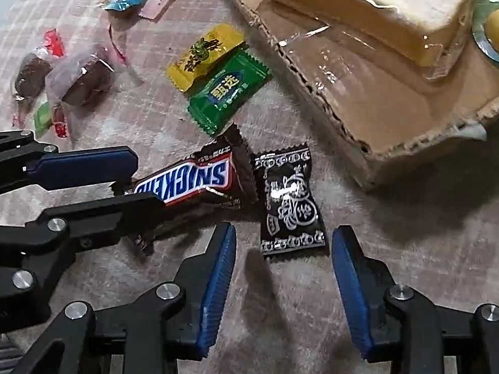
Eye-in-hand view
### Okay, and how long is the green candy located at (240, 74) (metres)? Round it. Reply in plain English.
Around 0.05 metres, longest side.

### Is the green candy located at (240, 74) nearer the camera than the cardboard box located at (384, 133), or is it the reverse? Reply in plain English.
The nearer one is the cardboard box.

